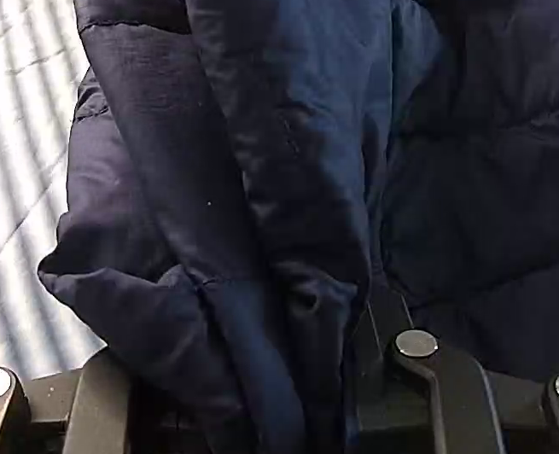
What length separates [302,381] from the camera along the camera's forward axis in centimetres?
8.6

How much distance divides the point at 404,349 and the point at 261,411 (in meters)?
0.025

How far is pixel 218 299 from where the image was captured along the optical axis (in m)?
0.081

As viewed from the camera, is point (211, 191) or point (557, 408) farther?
point (211, 191)

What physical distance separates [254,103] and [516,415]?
69 mm

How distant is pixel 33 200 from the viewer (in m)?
0.285

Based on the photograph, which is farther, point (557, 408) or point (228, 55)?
point (228, 55)

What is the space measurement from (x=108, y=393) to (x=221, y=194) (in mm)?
38

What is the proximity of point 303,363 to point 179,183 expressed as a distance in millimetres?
37

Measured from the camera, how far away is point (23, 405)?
0.234 ft

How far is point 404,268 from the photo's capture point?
0.175m

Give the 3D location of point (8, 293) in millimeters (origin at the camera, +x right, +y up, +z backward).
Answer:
(-144, -43, -252)

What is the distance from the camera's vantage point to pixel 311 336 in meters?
0.086

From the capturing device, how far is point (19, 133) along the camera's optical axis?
1.001 ft

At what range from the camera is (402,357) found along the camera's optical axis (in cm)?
8.2

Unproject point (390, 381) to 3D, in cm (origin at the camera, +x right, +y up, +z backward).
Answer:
(1.8, -2.6, -8.1)
